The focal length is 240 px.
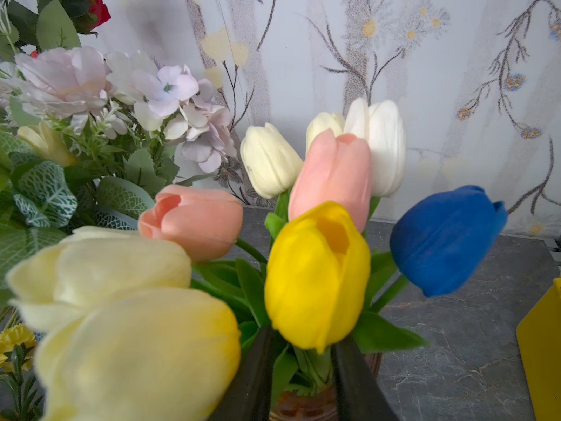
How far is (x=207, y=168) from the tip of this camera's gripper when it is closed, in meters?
0.162

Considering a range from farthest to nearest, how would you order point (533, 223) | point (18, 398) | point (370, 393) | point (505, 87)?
1. point (533, 223)
2. point (18, 398)
3. point (505, 87)
4. point (370, 393)

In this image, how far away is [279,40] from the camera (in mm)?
379

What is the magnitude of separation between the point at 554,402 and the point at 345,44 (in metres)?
0.472

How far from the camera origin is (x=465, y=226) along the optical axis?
81 millimetres

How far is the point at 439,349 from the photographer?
0.313 metres

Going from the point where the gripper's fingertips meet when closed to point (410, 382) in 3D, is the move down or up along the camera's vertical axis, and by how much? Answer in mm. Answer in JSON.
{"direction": "down", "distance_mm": 157}

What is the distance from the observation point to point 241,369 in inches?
2.80

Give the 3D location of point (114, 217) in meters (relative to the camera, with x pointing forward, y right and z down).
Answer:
(0.179, -0.117, 0.004)

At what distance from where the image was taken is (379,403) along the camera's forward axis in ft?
0.195

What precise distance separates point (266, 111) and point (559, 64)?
0.434 metres

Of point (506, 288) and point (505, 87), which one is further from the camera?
point (506, 288)

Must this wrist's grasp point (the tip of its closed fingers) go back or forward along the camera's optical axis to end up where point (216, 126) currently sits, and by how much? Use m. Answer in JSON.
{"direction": "forward", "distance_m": 0.097}

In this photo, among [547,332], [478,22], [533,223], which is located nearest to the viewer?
[547,332]

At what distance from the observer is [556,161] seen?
0.344 metres

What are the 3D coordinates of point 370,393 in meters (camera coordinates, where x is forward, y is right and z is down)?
(0.062, 0.024, 0.045)

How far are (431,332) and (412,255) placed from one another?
12.73 inches

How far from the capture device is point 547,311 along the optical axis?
245 millimetres

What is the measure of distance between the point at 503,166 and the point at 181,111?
1.621ft

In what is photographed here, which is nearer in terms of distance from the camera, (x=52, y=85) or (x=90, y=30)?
(x=52, y=85)

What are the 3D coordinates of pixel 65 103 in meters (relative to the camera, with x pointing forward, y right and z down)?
(0.171, -0.145, -0.068)

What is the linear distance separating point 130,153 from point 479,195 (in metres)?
0.235

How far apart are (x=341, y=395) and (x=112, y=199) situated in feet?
0.626

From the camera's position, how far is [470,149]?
1.235ft

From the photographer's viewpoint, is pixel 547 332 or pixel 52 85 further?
pixel 547 332

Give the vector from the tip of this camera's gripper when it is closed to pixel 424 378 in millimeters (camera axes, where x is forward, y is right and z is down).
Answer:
(200, 178, 153)

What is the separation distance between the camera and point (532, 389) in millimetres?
257
